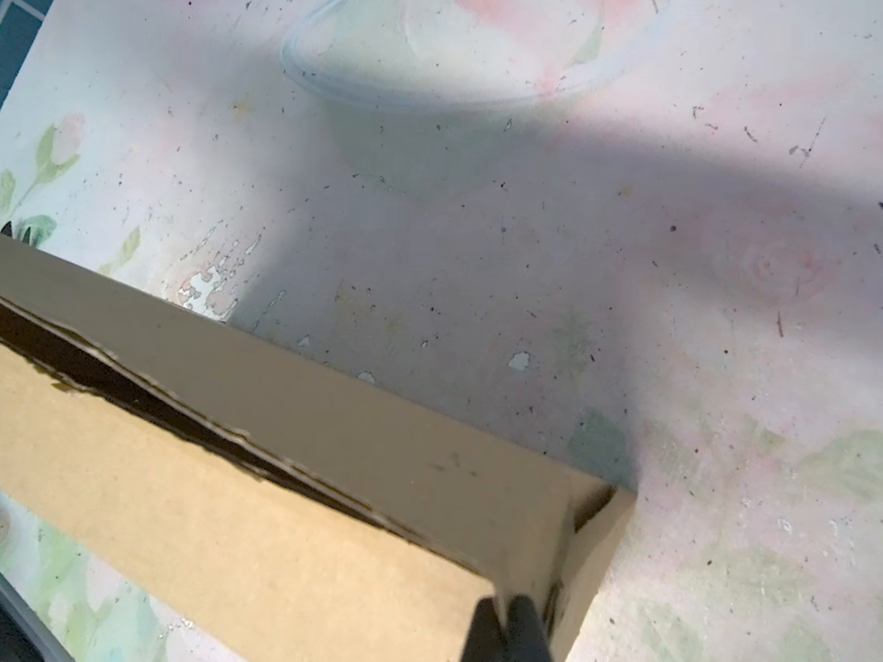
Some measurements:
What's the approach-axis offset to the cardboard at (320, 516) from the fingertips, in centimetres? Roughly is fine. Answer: 3
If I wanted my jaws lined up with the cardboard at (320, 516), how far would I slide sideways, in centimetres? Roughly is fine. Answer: 4 to the left
